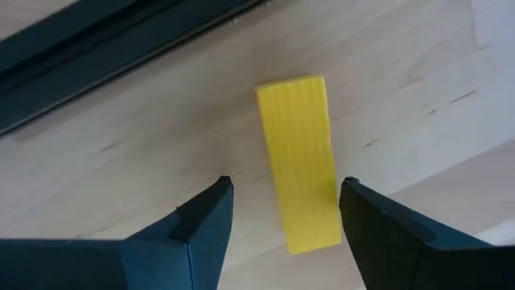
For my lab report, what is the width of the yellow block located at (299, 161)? 2.4 centimetres
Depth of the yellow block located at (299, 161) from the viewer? 10.0 centimetres
